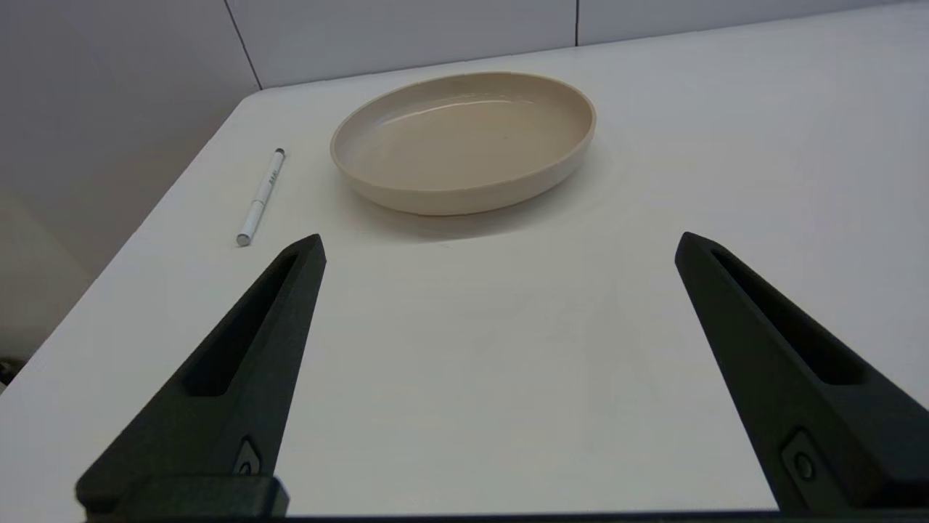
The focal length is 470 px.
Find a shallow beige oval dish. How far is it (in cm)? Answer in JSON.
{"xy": [466, 142], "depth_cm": 40.9}
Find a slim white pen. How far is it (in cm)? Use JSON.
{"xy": [259, 202], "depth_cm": 37.5}
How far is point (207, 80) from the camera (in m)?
0.595
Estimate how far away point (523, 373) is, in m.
0.232
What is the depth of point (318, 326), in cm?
27.3
